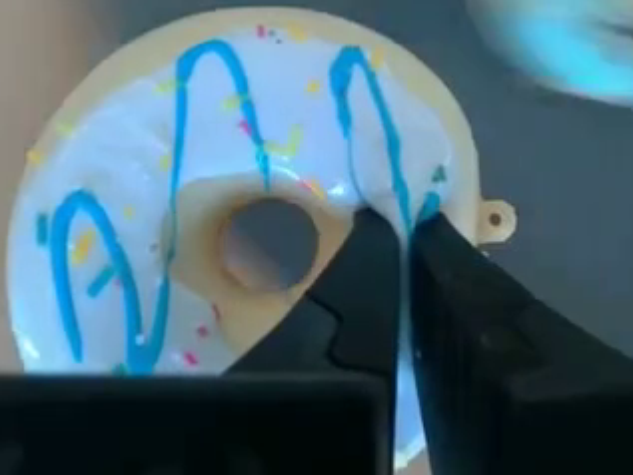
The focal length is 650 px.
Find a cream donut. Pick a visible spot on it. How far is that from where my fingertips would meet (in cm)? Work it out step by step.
Where the fingertips would meet: pixel (406, 259), depth ~ 10.9 cm
Cream donut: pixel (260, 100), depth ~ 9.8 cm
Forward = object depth - fingertip depth = 9.8 - 10.9 = -1.1 cm
Right of the fingertips ~ -2.3 cm
Down from the fingertips ~ -2.6 cm
Straight-line distance = sqrt(forward**2 + right**2 + down**2) = sqrt((-1.1)**2 + (-2.3)**2 + (-2.6)**2) = 3.6 cm
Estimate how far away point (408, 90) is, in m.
0.102
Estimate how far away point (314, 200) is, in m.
0.103
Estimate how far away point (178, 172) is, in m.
0.099
